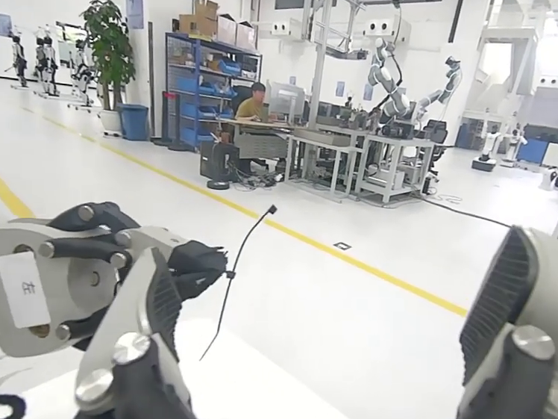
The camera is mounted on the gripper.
From the white label at (19, 271), how far is the potted plant at (108, 41)? In m, please. Answer: A string stretched from the white label at (19, 271) to the potted plant at (108, 41) would measure 5.99 m.
Can u tell how long the white label at (19, 271) is
In m, please. Answer: The actual length of the white label at (19, 271) is close to 0.04 m.
Width of the white label at (19, 271) please. In m, please. Answer: The white label at (19, 271) is approximately 0.02 m in width.
